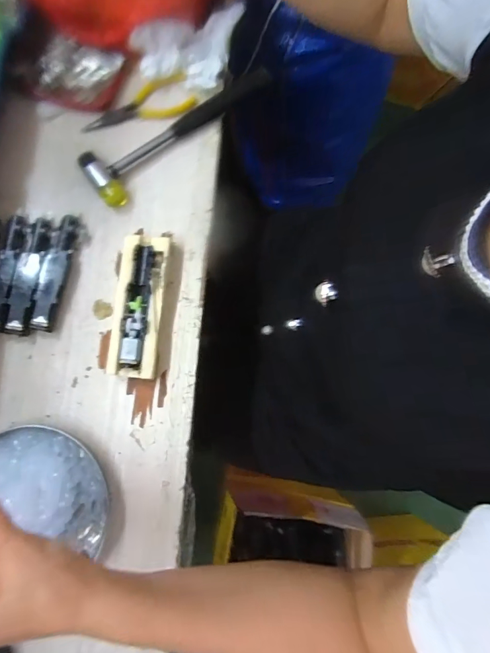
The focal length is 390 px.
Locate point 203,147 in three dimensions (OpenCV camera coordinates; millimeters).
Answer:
(-51, -202, 421)

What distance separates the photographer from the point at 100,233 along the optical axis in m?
0.397

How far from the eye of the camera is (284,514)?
2.130 ft

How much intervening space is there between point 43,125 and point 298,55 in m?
0.345

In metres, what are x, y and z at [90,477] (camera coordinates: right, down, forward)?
(-0.149, 0.139, 0.364)

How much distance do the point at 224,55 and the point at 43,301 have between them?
1.073 ft

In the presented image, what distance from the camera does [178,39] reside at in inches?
16.22

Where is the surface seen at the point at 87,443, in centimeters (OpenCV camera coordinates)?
(-15.5, 11.0, 37.0)

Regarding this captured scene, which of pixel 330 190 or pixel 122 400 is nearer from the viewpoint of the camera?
pixel 122 400

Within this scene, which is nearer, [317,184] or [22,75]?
[22,75]

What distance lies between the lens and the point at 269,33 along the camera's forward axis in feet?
1.541

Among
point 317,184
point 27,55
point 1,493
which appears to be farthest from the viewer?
point 317,184

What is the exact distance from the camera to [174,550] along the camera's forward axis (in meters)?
0.368

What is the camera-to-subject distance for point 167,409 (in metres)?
0.381

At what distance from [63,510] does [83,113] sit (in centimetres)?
41.3

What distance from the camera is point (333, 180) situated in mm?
891

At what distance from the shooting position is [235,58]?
18.95 inches

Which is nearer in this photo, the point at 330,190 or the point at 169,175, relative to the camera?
the point at 169,175

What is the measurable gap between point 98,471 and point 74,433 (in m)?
0.042

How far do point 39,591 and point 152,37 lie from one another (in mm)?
503

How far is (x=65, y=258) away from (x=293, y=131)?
50.5 centimetres

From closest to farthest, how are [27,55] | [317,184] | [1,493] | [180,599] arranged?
[180,599], [1,493], [27,55], [317,184]

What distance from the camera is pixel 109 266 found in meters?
0.394
